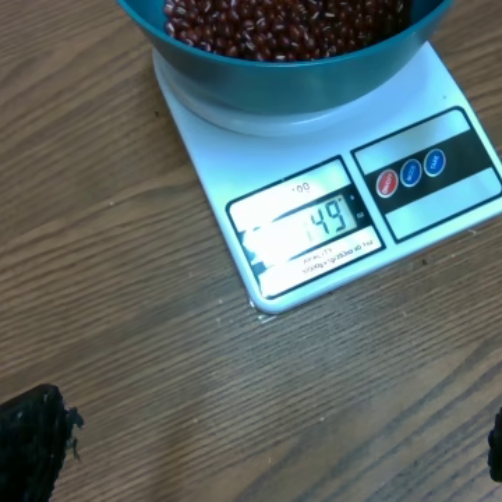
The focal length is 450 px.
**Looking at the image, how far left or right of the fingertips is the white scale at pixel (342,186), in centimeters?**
right by 2.8 centimeters

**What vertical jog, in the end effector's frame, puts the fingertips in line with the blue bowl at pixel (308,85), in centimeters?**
up by 5.2 centimeters

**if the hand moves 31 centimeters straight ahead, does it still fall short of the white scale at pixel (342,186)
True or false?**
false

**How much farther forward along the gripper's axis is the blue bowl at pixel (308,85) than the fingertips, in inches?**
4.8 inches

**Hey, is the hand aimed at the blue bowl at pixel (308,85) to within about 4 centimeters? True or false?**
false

